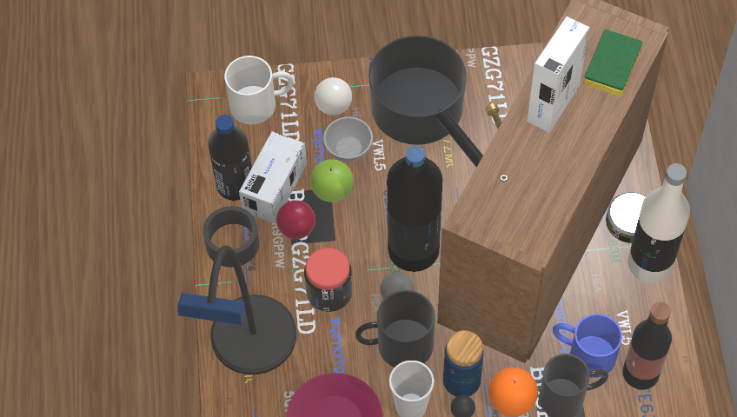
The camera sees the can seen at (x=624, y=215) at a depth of 275 centimeters.
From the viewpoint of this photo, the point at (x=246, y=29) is 374 centimeters away.
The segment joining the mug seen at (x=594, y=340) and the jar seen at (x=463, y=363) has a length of 27 centimeters.
